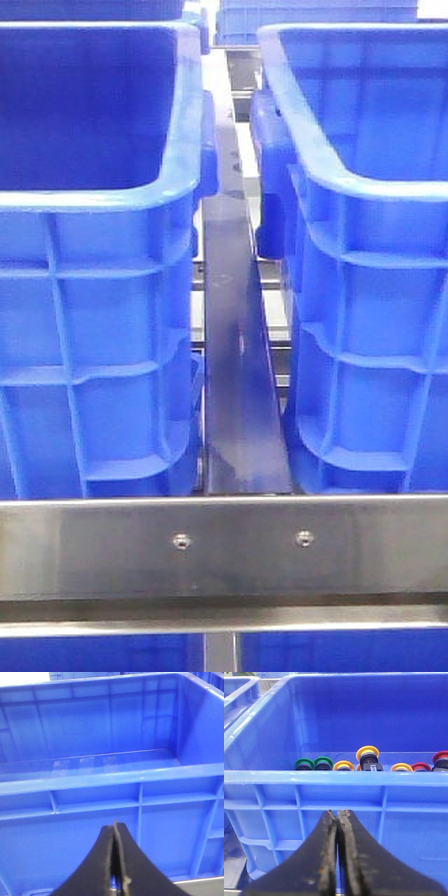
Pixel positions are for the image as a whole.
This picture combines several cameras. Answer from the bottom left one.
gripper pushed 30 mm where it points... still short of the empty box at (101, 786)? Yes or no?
Yes
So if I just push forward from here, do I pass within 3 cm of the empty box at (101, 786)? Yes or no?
Yes
